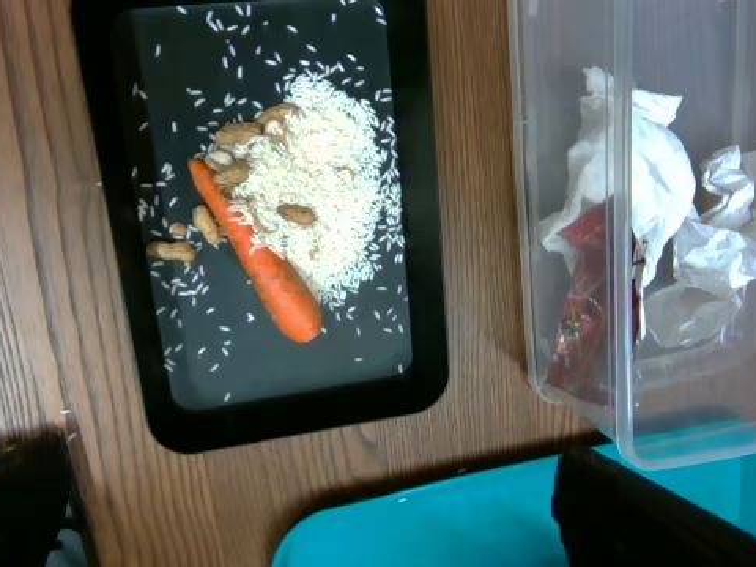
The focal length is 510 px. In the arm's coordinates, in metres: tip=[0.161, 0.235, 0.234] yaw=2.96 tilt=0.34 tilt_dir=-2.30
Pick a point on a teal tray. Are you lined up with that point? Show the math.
Teal tray: pixel (474, 518)
Going straight down, the gripper lands at: (244, 277)
Gap right in the image ≈ 0.173 m
Gap up in the image ≈ -0.192 m
Image right, in the arm's axes = (cos(yaw), sin(yaw)) = (cos(2.96), sin(2.96)) = (-0.984, 0.181)
Image up, in the arm's axes = (-sin(yaw), cos(yaw)) = (-0.181, -0.984)
Move = gap right × image right + gap up × image up = 0.173 × (-0.984, 0.181) + (-0.192) × (-0.181, -0.984) = (-0.135, 0.220) m
Target = tip + move = (0.161, 0.235) + (-0.135, 0.220) = (0.026, 0.455) m
Distance to move = √((-0.135)² + 0.220²) = 0.258 m
Lined up (within 0.02 m)? 0.258 ≥ 0.02, so no
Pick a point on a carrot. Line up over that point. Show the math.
Carrot: pixel (289, 301)
Going straight down, the gripper lands at: (244, 277)
Gap right in the image ≈ 0.026 m
Gap up in the image ≈ -0.013 m
Image right, in the arm's axes = (cos(yaw), sin(yaw)) = (cos(2.96), sin(2.96)) = (-0.984, 0.181)
Image up, in the arm's axes = (-sin(yaw), cos(yaw)) = (-0.181, -0.984)
Move = gap right × image right + gap up × image up = 0.026 × (-0.984, 0.181) + (-0.013) × (-0.181, -0.984) = (-0.023, 0.017) m
Target = tip + move = (0.161, 0.235) + (-0.023, 0.017) = (0.138, 0.252) m
Distance to move = √((-0.023)² + 0.017²) = 0.029 m
Lined up before moving (within 0.02 m)? 0.029 ≥ 0.02, so no
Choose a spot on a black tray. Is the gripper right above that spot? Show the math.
Black tray: pixel (285, 388)
Going straight down, the gripper lands at: (244, 277)
Gap right in the image ≈ 0.026 m
Gap up in the image ≈ -0.078 m
Image right, in the arm's axes = (cos(yaw), sin(yaw)) = (cos(2.96), sin(2.96)) = (-0.984, 0.181)
Image up, in the arm's axes = (-sin(yaw), cos(yaw)) = (-0.181, -0.984)
Move = gap right × image right + gap up × image up = 0.026 × (-0.984, 0.181) + (-0.078) × (-0.181, -0.984) = (-0.011, 0.081) m
Target = tip + move = (0.161, 0.235) + (-0.011, 0.081) = (0.150, 0.316) m
Distance to move = √((-0.011)² + 0.081²) = 0.082 m
Lined up (within 0.02 m)? 0.082 ≥ 0.02, so no
